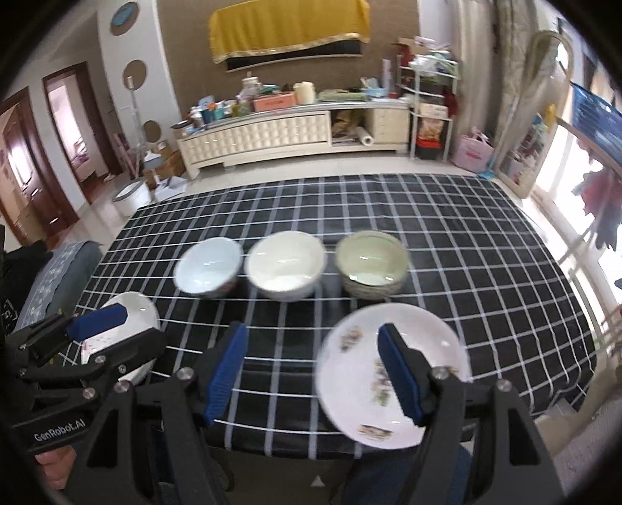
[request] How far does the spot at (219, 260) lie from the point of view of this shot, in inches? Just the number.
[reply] 14.9
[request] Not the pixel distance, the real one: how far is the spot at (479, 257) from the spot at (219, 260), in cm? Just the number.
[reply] 46.7
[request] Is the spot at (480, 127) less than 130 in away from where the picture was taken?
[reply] Yes
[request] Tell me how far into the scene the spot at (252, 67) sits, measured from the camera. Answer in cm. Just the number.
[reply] 132.9
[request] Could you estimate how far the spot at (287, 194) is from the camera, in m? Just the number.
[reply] 0.547
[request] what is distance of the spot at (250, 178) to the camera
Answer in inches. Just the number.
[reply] 61.1
